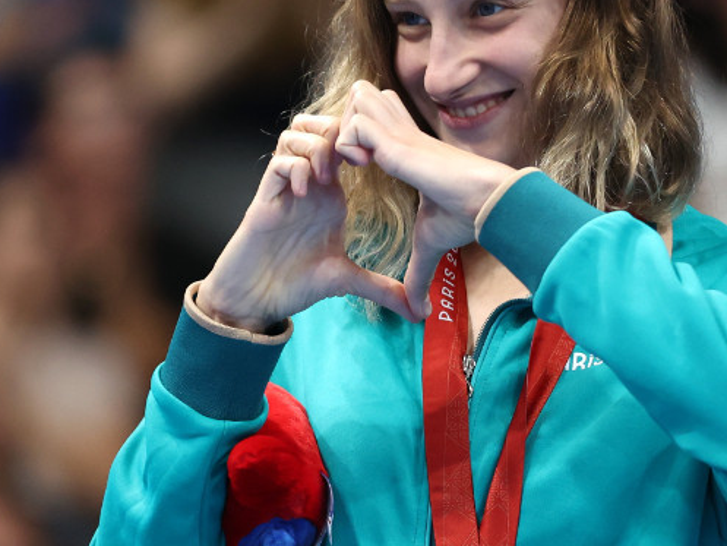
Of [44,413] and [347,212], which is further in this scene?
[44,413]

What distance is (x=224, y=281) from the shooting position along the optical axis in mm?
3572

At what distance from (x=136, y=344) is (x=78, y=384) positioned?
0.70ft

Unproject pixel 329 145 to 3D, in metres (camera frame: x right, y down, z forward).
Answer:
(-0.03, -0.13, 3.57)

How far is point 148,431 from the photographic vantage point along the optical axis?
3598 mm

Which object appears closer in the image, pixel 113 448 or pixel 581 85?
pixel 581 85

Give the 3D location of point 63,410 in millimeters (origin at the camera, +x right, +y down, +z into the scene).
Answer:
(-904, 415, 10769)

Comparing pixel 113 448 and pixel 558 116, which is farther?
pixel 113 448

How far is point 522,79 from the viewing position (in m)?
3.72

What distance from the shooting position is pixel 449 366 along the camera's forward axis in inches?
145

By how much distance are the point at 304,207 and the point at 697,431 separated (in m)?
0.56

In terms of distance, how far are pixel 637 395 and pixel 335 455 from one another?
1.79 feet

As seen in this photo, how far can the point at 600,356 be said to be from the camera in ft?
10.6

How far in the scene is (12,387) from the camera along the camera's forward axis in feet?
35.4

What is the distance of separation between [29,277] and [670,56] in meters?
7.22

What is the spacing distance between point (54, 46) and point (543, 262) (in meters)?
8.32

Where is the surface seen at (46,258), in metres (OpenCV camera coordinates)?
(-0.98, -0.05, 11.05)

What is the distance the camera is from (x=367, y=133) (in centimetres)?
346

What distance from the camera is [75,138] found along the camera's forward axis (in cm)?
1125

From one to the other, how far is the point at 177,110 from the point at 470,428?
7.58 meters

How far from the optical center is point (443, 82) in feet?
12.0
